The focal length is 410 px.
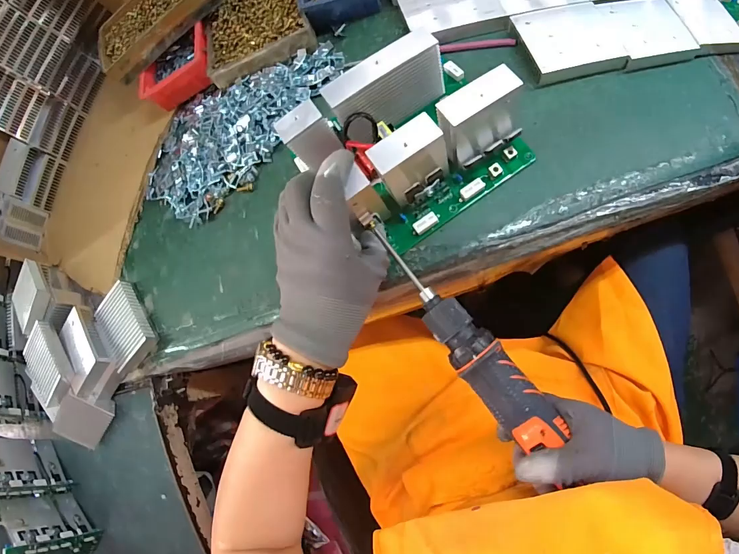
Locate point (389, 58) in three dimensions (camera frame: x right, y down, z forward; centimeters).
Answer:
(1.2, -18.2, 30.8)

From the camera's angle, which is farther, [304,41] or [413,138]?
[304,41]

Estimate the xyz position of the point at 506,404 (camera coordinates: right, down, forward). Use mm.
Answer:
(99, 95, 281)

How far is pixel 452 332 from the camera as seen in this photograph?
11.94 inches

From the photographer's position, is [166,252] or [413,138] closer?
[413,138]

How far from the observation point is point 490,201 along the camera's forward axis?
357mm

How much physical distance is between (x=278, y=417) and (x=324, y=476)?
1.819ft

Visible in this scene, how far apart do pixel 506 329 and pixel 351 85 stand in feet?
2.42

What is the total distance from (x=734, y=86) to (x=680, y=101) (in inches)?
3.92

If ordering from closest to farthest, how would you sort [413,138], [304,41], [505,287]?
[413,138] → [304,41] → [505,287]

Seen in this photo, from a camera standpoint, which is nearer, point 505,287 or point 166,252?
point 166,252

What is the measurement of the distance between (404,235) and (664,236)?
1.04m

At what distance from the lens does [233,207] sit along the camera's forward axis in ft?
1.39

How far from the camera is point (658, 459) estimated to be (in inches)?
9.11

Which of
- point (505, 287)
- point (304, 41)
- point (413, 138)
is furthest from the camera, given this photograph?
point (505, 287)

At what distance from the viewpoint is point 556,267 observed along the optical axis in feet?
2.83

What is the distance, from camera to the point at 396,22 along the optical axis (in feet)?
1.35

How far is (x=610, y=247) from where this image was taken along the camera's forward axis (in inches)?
37.83

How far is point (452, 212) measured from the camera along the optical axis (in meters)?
0.36

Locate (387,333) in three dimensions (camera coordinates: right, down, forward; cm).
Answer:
(2.2, 7.0, 50.4)

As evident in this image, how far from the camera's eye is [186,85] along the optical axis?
0.43m

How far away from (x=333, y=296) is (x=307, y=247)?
0.04 metres

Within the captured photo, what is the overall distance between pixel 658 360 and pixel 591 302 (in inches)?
4.68
